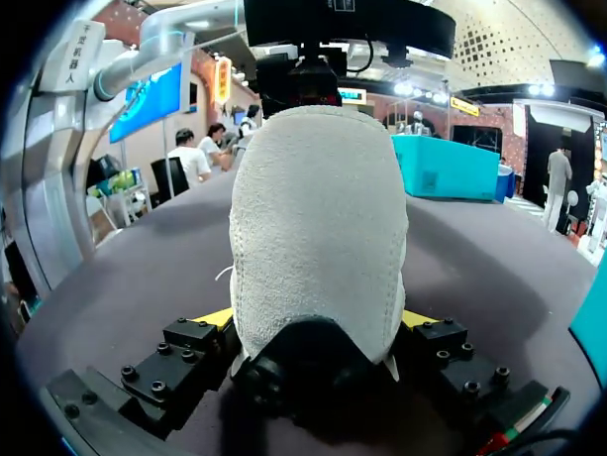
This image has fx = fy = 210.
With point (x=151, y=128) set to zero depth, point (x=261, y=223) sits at -2218 mm.
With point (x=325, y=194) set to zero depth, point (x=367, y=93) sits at 5282 mm.
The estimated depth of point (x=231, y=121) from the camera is 4343 mm.
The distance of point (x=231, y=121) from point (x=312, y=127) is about 5273 mm.
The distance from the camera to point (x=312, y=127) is 61 mm.
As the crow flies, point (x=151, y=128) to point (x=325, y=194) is 3573 mm.
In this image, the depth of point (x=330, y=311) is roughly 60 mm.
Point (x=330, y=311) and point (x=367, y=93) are 7056 mm apart.
